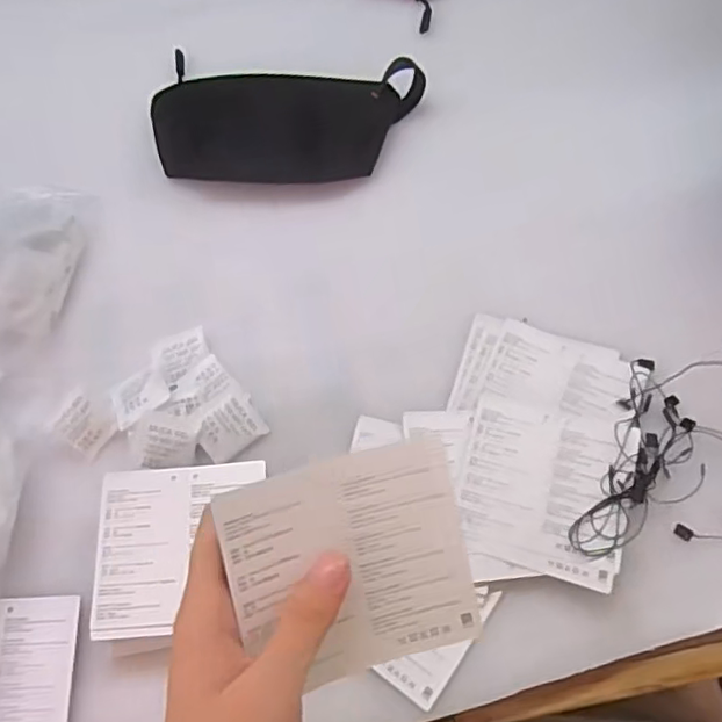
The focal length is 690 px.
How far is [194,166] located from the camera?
0.538m

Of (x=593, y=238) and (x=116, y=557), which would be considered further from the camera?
(x=593, y=238)

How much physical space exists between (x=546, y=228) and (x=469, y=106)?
0.130 m

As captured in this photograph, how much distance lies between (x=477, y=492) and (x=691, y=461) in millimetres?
137

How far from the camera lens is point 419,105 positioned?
1.839 feet

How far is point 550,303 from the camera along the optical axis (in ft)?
1.610

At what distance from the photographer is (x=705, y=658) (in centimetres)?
39.7

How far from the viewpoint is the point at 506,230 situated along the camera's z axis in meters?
0.518

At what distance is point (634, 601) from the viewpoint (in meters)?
0.405

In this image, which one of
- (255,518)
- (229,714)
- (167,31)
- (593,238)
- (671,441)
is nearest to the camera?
(229,714)

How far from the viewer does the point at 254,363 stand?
1.552 ft

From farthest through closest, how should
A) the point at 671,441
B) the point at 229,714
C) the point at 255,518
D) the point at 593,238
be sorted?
the point at 593,238
the point at 671,441
the point at 255,518
the point at 229,714

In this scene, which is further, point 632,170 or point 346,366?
point 632,170

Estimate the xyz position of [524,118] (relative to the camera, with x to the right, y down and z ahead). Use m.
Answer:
(0.134, -0.199, 0.570)

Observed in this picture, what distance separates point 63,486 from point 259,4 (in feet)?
1.450

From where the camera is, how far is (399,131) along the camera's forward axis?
0.551m

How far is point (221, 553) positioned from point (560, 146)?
439 mm

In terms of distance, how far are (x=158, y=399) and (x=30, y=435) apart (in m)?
0.084

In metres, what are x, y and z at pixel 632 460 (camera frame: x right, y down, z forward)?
(0.164, 0.060, 0.419)

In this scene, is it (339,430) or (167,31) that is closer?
(339,430)

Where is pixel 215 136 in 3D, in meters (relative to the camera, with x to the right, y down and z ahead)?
(-0.111, -0.172, 0.529)

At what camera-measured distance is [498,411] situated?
442 mm

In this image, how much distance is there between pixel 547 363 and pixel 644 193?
0.554 ft
